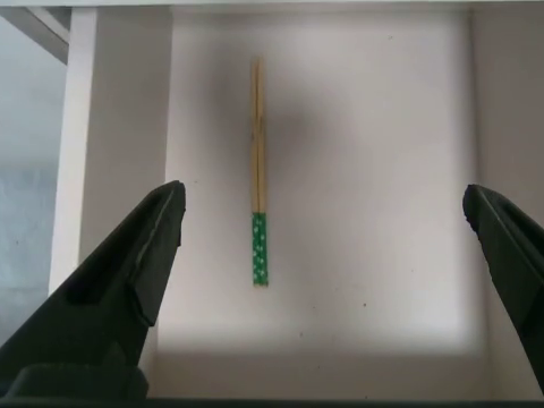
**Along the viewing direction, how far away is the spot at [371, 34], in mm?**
364

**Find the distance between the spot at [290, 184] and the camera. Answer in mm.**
368

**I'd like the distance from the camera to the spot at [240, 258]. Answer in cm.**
36.9

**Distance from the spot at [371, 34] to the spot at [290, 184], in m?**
0.171

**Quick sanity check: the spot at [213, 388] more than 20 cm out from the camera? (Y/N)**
Y

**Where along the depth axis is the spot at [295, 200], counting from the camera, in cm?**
36.6

